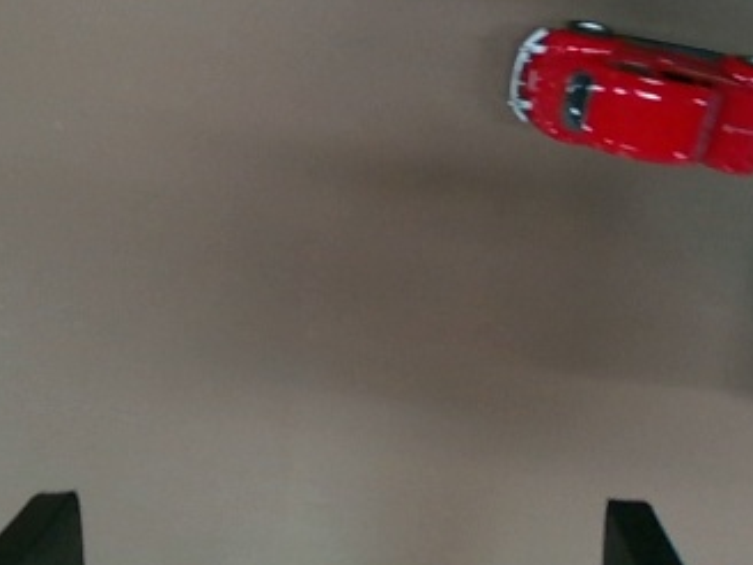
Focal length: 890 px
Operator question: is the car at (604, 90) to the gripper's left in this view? no
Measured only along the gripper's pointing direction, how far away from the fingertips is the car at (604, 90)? 17.3 cm along the approach axis.
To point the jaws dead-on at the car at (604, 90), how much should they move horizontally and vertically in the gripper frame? You'd move 8.4 cm right and 8.0 cm up.
